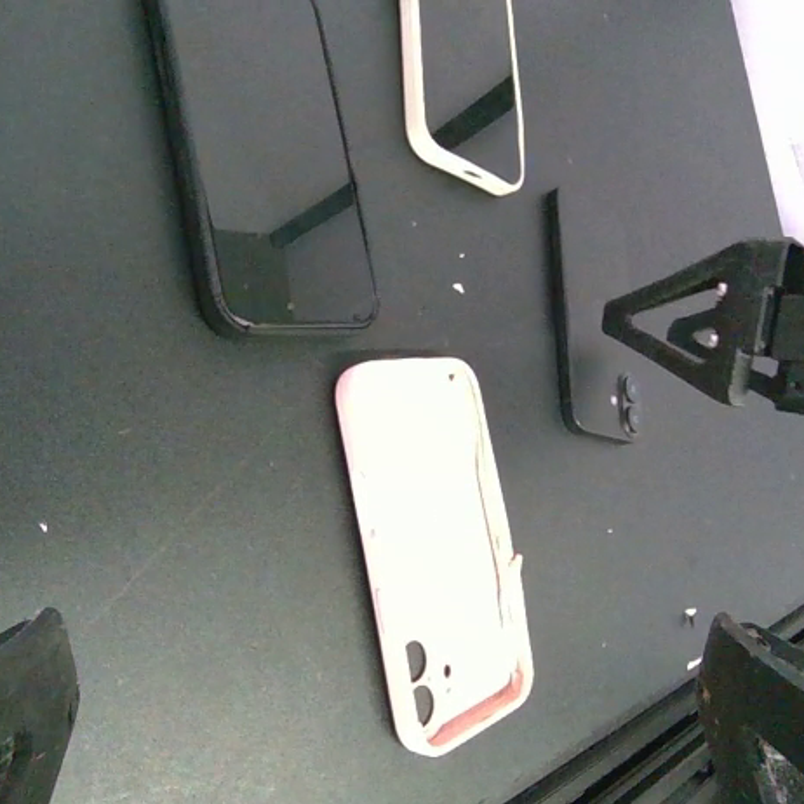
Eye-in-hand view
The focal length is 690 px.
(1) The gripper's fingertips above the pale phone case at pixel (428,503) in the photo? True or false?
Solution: false
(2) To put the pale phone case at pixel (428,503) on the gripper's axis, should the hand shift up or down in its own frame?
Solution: down
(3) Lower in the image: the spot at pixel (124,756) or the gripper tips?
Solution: the spot at pixel (124,756)
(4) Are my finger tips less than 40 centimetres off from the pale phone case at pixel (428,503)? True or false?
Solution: true
